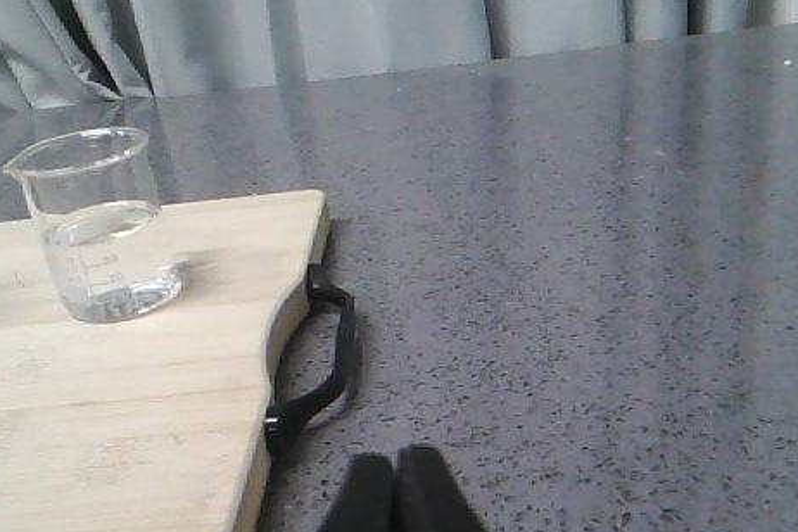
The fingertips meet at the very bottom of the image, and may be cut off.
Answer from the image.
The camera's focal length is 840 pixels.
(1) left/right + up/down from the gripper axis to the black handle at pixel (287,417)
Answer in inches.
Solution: Move 1.3 in left and 2.3 in down.
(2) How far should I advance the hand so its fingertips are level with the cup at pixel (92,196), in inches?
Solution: Around 7.7 in forward.
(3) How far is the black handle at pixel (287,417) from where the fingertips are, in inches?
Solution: Something like 5.8 in.
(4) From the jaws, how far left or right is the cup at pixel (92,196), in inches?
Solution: Just about 4.3 in left.
